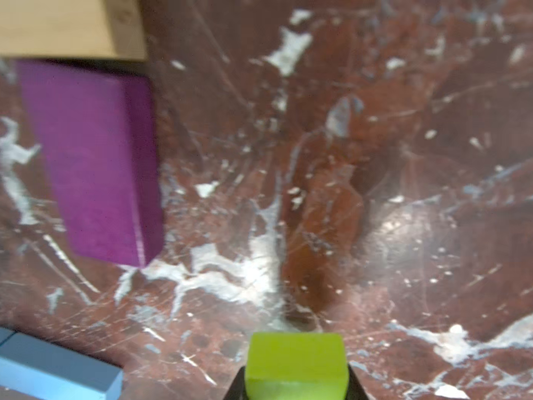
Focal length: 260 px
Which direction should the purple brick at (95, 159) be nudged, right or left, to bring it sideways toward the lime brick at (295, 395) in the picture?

right

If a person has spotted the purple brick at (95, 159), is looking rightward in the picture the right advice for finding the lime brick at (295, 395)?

yes

